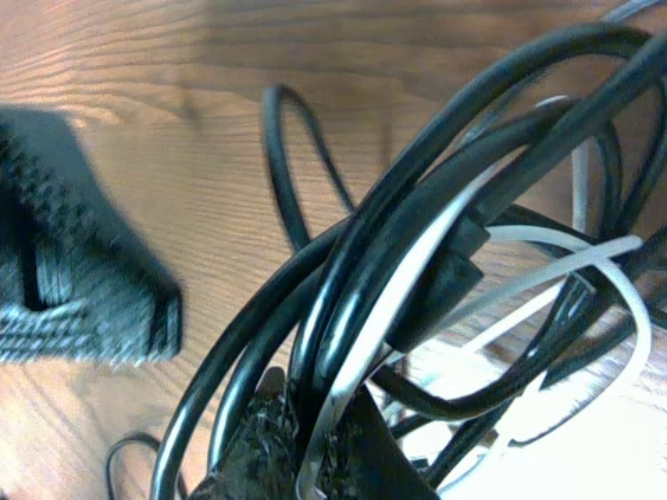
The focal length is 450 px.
Question: Would the spot at column 267, row 247 be farther from the viewpoint than the spot at column 268, row 403? Answer yes or no.
Answer: Yes.

Question: Roughly how far is the spot at column 630, row 139 from the spot at column 392, row 24 in the actual scene (centimeters)? Just the number.
Answer: 10.8

Question: Depth of the spot at column 392, row 24 from the viewer (centimeters)? Just the number.
Answer: 20.2

Question: For this image, determine the depth of the spot at column 246, row 435. Measure in centimeters. Just the number.
Answer: 6.6

Question: Please tell me the depth of the spot at column 630, row 139 as seen from the camera. Measure in centimeters. Just the number.
Answer: 15.2

Question: How far does the camera sit from the spot at column 546, row 420 (centimeters)? Just the number.
Answer: 16.2

Question: Quick one: depth of the spot at column 577, row 365 (centimeters)? Just the number.
Answer: 15.5

